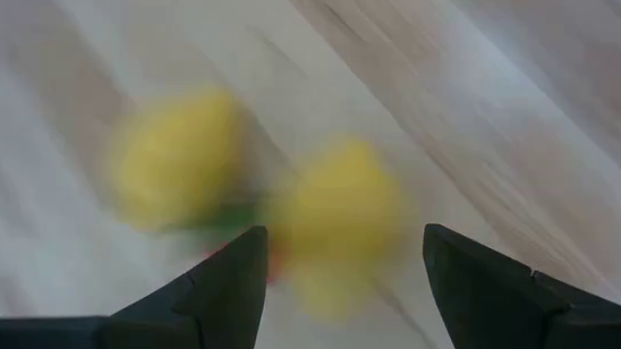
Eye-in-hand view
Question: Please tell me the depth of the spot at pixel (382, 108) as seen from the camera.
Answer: That's 147mm.

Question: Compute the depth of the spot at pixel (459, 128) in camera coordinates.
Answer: The spot at pixel (459, 128) sits about 138mm away.

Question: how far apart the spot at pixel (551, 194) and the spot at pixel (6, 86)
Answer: It's about 275mm.

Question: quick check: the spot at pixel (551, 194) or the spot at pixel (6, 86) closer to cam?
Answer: The spot at pixel (551, 194) is closer to the camera.

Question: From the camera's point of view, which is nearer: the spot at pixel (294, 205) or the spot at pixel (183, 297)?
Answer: The spot at pixel (183, 297) sits closer.

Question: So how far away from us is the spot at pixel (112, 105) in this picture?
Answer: Depth: 185mm.

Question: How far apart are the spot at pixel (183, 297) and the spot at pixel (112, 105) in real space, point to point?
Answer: Close to 154mm.

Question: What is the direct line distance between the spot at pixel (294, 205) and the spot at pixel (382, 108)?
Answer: About 52mm apart.

